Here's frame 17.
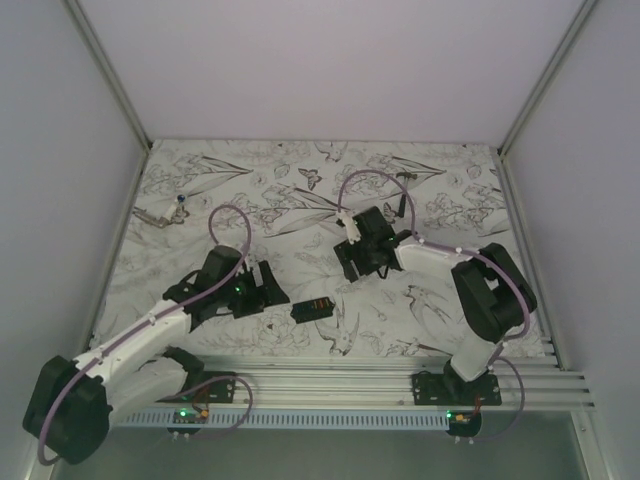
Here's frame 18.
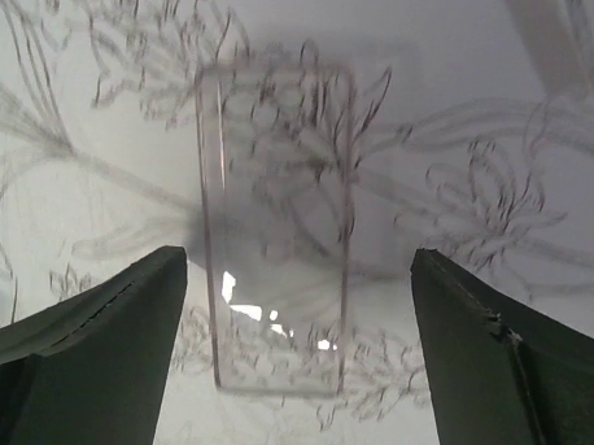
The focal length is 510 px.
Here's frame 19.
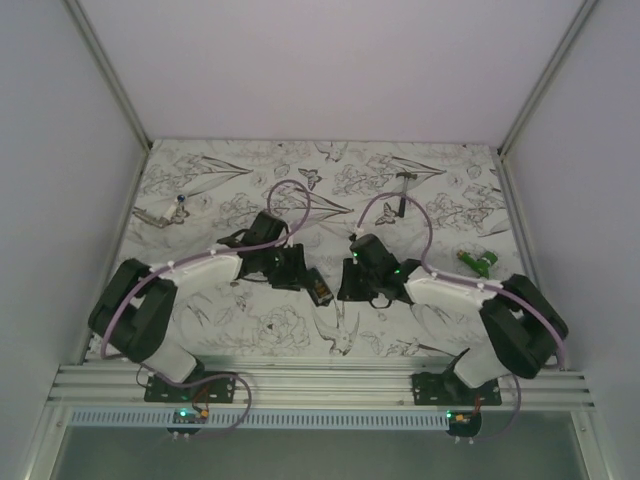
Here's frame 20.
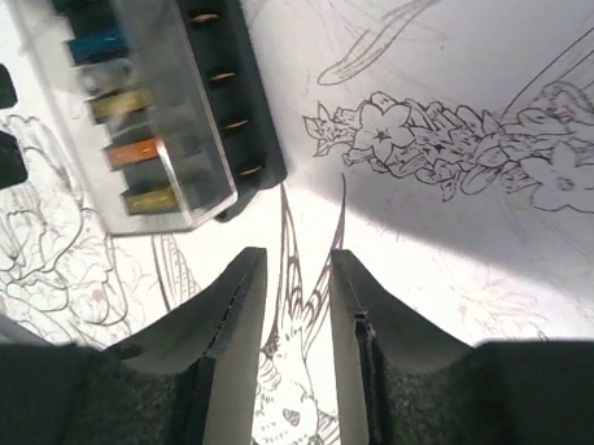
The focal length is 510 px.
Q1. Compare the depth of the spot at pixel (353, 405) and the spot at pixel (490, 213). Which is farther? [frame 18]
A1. the spot at pixel (353, 405)

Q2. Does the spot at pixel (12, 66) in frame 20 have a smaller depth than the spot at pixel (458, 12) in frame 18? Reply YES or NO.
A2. NO

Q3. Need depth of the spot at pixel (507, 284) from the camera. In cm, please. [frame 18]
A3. about 15.3 cm

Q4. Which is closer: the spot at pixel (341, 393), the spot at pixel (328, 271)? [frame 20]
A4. the spot at pixel (341, 393)

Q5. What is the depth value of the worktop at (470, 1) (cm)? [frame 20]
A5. about 12.6 cm

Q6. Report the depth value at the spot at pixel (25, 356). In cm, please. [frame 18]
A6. about 7.0 cm

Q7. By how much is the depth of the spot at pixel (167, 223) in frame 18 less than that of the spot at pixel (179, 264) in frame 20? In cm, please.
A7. 5.6 cm

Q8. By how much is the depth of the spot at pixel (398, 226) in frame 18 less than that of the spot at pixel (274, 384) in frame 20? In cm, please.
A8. 6.7 cm

